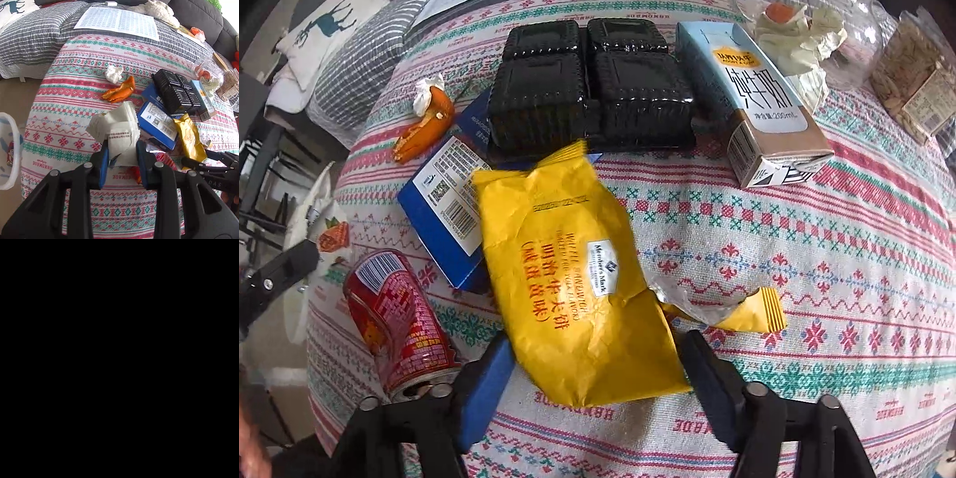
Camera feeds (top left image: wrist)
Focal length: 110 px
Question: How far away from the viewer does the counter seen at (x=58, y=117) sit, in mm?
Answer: About 184 millimeters from the camera.

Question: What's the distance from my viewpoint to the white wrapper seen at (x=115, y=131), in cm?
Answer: It's about 11.1 centimeters away.

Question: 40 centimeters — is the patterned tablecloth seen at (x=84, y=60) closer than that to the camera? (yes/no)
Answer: Yes.

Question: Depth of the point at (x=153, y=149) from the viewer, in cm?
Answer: Roughly 19.5 centimeters.

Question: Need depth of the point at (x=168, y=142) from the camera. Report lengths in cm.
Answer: I'd say 18.6 centimeters.

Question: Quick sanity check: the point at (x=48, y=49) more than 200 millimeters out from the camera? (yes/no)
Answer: Yes.

